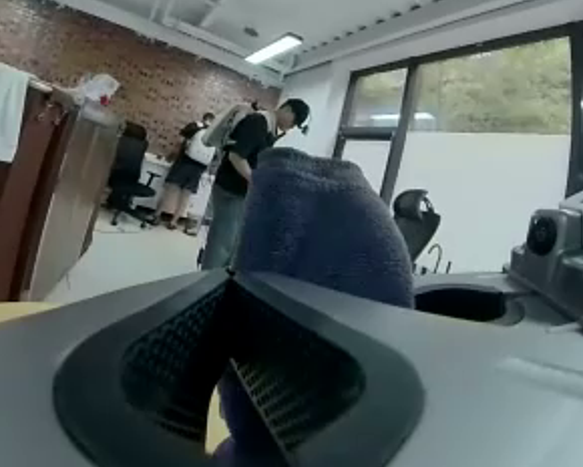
| camera range to the cloth at (322,214) | 0.12 m |
| distance from camera to pixel (348,53) | 3.24 m |
| distance from camera to pixel (328,145) | 3.68 m |
| pixel (125,220) rearward offset from pixel (405,17) | 0.59 m |
| shallower of pixel (73,236) and pixel (376,5) | pixel (73,236) |
| pixel (89,256) depth estimate | 2.00 m |
| 3D dist pixel (348,53) to pixel (73,236) | 3.44 m |
